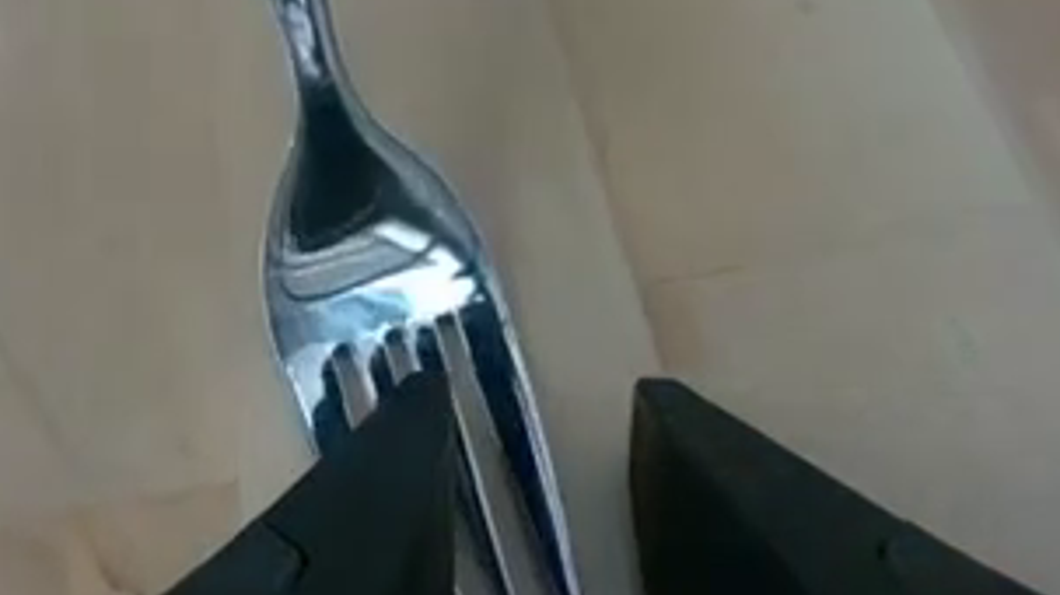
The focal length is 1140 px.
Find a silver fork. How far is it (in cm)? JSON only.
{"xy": [386, 306], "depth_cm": 11.3}
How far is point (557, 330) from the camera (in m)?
0.117
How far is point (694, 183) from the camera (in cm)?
12.5
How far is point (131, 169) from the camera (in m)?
0.130
